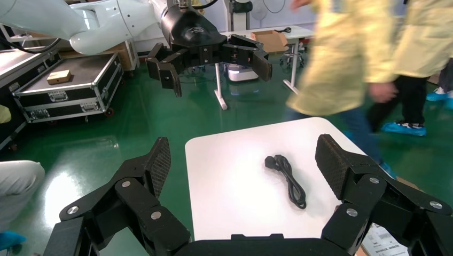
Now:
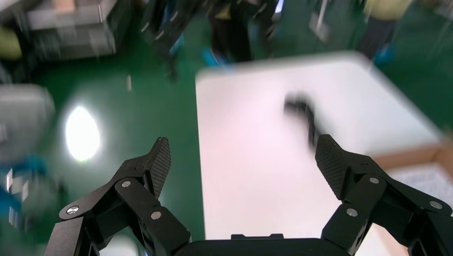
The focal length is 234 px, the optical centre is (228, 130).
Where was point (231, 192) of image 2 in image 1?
out of view
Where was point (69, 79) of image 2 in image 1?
[55, 142]
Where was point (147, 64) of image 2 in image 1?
[135, 128]
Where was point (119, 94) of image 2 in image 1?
[106, 157]
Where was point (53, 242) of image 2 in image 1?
on the gripper
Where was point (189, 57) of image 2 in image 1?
[175, 121]
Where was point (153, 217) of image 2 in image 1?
on the gripper
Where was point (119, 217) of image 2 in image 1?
on the gripper
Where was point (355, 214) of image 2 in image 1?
on the gripper
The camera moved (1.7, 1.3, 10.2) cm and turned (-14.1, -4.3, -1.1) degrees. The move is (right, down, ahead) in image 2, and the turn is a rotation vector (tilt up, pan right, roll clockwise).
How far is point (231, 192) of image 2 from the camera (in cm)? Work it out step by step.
Same point in image 1: out of view, so can't triangulate
Estimated depth ≈ 46.7 cm
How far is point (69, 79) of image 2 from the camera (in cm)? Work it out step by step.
Same point in image 1: (55, 142)
Lens distortion: small
With the camera's turn undone = (55, 142) rotated by (14.1, 4.3, 1.1) degrees = (78, 82)
Shift in x = 78 - 69 = 9 px, too small to triangulate
Estimated depth ≈ 201.0 cm
